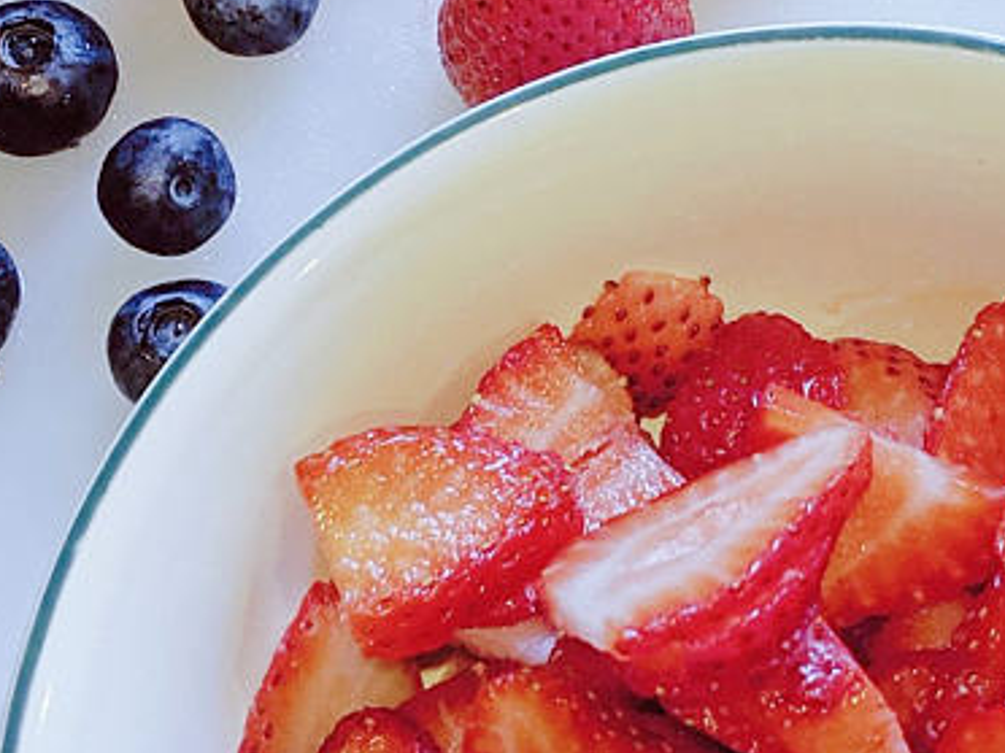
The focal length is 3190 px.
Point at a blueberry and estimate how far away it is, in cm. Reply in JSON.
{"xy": [31, 76], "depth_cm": 34.4}
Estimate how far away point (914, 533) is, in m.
0.301
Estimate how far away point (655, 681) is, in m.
0.288
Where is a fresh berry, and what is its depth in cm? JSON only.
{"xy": [433, 530], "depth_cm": 29.8}
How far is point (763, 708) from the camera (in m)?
0.290
